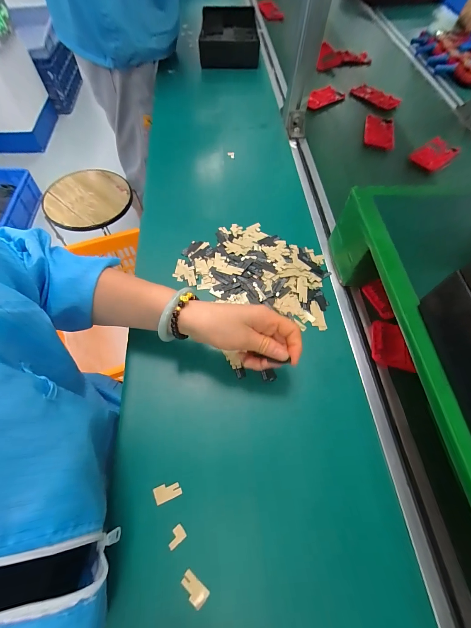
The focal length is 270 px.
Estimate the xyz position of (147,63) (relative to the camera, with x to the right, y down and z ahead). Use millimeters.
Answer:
(-228, -652, 696)

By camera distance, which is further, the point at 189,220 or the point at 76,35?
the point at 189,220

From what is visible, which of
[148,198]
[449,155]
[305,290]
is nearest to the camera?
[305,290]

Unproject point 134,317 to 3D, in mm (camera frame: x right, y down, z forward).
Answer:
(-114, 4, 301)

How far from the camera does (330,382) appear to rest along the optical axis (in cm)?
44.3

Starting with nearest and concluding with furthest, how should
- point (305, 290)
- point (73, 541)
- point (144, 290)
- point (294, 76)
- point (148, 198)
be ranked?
point (73, 541), point (144, 290), point (305, 290), point (294, 76), point (148, 198)

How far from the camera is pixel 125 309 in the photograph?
0.297 m

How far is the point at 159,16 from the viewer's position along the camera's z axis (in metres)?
0.627

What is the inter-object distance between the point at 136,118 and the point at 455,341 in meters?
0.973

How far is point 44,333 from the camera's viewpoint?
0.233m

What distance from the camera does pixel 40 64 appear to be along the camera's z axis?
163.8 centimetres

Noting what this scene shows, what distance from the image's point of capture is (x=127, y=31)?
623 mm

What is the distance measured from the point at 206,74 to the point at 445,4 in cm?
104.8

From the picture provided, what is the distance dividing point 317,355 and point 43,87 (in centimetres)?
244.8

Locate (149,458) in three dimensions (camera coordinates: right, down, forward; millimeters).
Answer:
(-139, 234, 433)

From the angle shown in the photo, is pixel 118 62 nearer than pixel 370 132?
No

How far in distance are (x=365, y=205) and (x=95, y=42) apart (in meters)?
0.768

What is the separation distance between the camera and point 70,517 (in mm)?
182

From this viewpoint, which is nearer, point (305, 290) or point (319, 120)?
point (305, 290)

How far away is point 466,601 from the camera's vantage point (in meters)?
0.285

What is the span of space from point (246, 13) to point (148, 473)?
1.145 m

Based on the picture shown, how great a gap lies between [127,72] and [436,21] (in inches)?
49.53

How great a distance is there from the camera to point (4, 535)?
0.147 metres
